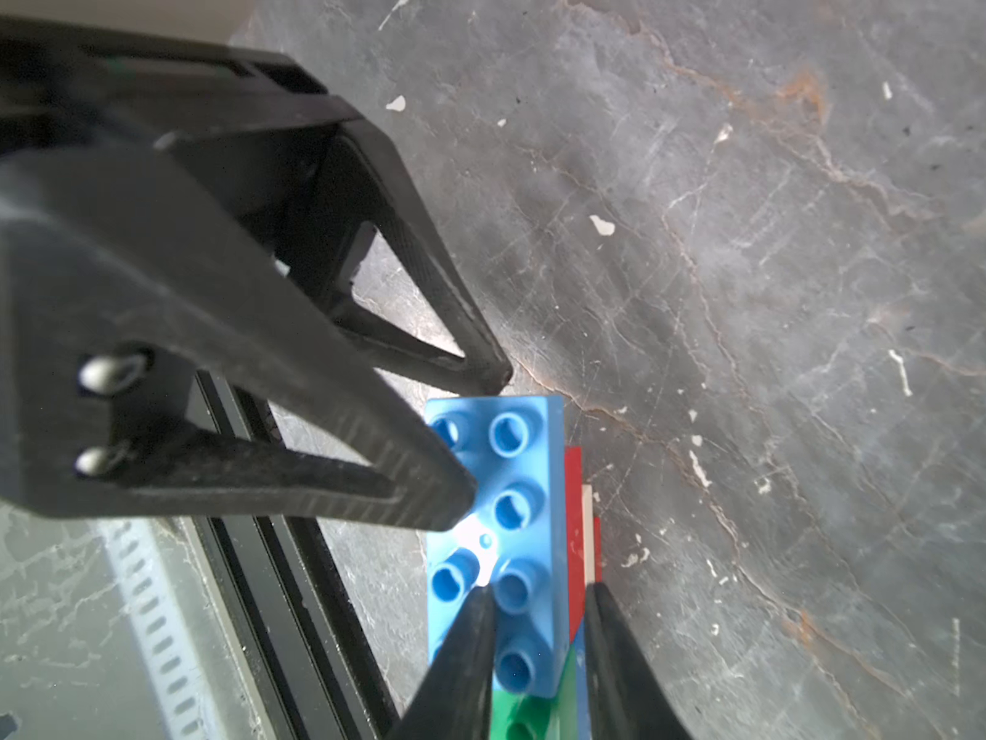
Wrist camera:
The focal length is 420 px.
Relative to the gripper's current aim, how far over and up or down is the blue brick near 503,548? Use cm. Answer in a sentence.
Move the gripper 0.9 centimeters left and 1.0 centimeters up.
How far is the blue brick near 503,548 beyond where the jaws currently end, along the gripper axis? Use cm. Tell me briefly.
Estimated 0.6 centimeters.
